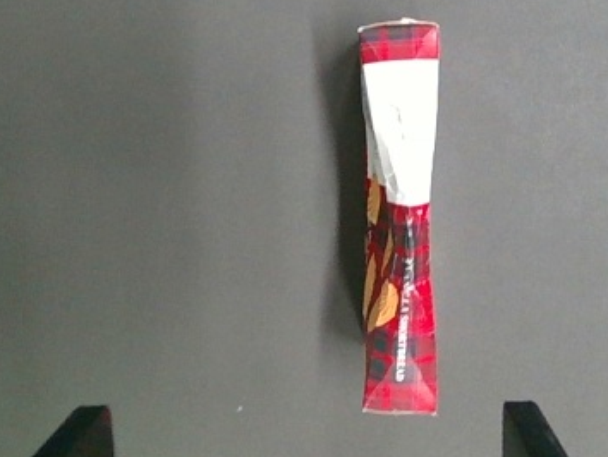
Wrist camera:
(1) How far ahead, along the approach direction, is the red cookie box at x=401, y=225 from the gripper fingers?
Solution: 182 mm
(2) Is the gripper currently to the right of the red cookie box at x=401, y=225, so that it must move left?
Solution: No
